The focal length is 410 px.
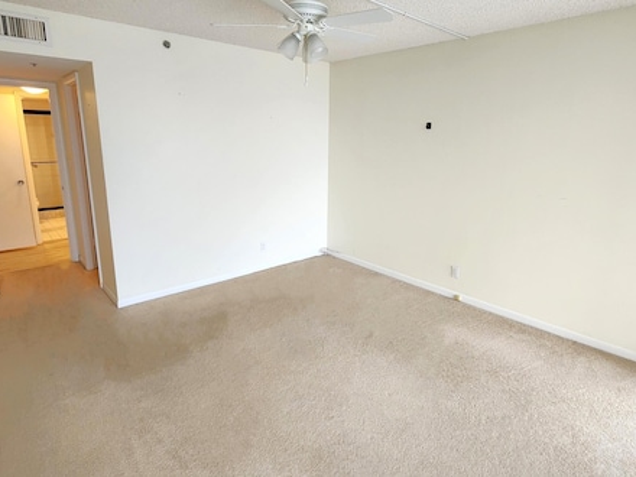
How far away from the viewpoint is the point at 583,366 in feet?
9.30

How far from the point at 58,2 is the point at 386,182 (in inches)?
126

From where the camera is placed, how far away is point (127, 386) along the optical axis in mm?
2685

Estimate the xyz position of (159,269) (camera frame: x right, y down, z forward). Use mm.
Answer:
(-1551, 305, 4086)

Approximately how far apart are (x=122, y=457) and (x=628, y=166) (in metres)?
3.60

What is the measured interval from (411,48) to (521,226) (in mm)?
2021

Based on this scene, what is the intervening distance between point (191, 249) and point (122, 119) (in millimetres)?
1381

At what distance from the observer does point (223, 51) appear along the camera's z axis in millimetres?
4000

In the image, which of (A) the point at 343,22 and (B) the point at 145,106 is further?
(B) the point at 145,106

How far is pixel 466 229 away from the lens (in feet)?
12.5

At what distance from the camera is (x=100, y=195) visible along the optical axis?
3829 mm

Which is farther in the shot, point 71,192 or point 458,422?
point 71,192

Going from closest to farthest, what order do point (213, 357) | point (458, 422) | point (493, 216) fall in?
point (458, 422), point (213, 357), point (493, 216)

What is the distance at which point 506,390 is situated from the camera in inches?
102

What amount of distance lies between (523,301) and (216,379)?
2632 mm

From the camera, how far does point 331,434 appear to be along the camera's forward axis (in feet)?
7.33

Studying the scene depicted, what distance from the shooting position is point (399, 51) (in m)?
4.06

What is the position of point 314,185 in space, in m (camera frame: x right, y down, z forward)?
(-0.04, -0.68, 5.19)

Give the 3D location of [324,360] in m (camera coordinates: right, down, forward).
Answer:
(0.05, 0.89, 2.97)

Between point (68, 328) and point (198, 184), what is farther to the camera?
point (198, 184)

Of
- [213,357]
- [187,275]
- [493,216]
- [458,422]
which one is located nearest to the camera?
[458,422]

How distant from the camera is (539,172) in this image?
126 inches

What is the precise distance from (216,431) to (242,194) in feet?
8.96
